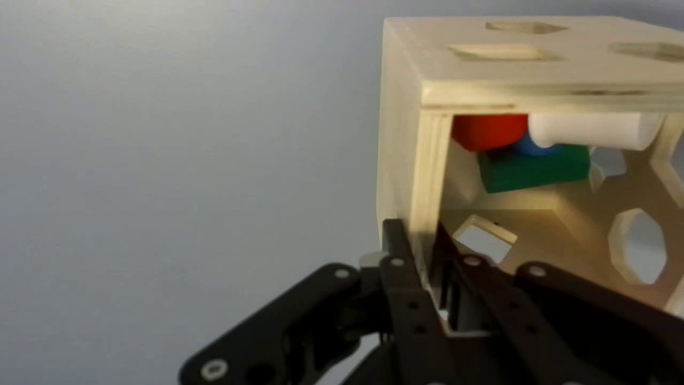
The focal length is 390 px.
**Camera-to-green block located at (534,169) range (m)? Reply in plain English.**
From the look of it, the green block located at (534,169) is 0.251 metres from the camera.

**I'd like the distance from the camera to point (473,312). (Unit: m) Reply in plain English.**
The estimated depth of point (473,312) from the camera is 0.109 metres.

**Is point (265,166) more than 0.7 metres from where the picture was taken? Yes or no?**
No.

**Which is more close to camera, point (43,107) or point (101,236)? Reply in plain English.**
Of point (43,107) and point (101,236), the shallower in depth is point (43,107).

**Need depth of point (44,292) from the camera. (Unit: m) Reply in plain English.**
Point (44,292) lies at roughly 0.461 metres from the camera.

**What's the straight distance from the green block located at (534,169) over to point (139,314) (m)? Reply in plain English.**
The 3D distance between the green block located at (534,169) and point (139,314) comes to 0.461 metres.

